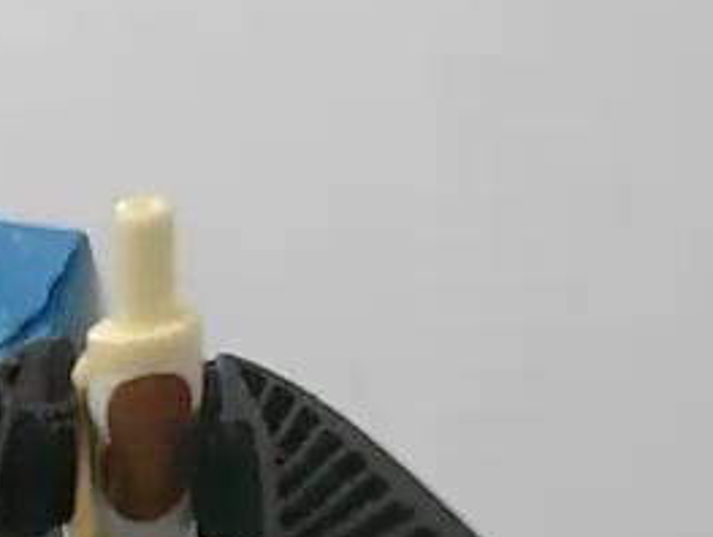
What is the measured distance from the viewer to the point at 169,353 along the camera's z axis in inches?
4.68

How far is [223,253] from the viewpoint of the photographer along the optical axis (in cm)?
58.8

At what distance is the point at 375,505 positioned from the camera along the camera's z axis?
0.338 feet

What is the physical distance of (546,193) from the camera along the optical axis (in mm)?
510

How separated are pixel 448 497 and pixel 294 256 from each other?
127 mm

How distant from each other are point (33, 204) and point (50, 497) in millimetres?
543

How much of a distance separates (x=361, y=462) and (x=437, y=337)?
1.447 feet

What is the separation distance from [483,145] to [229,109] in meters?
0.126

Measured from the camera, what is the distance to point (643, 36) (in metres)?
0.477

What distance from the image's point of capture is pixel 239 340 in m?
0.594

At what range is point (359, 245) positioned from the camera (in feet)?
1.822

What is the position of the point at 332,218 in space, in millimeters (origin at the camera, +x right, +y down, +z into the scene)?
(-11, -23, 557)

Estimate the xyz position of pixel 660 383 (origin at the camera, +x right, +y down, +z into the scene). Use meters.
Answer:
(0.120, 0.045, 0.510)

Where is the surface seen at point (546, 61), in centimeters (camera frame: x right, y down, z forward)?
(7.6, -8.4, 49.6)

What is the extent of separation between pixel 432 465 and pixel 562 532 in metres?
0.061

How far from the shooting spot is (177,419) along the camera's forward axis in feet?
0.397

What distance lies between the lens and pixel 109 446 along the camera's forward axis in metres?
0.120

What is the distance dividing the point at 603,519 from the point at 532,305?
0.093 metres
